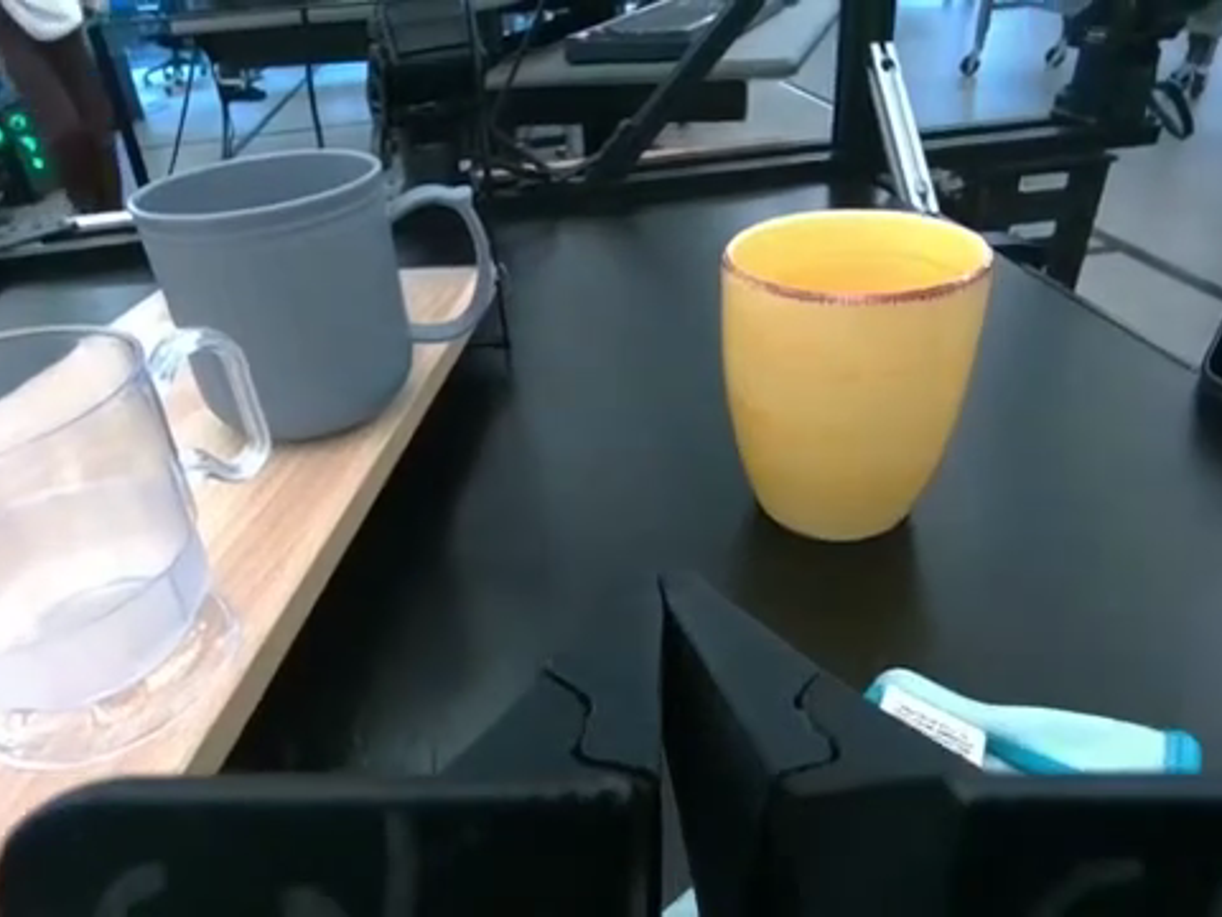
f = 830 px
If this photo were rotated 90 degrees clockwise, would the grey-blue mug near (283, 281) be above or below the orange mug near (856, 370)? above
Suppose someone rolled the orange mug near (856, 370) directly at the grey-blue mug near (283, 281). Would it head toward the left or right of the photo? left
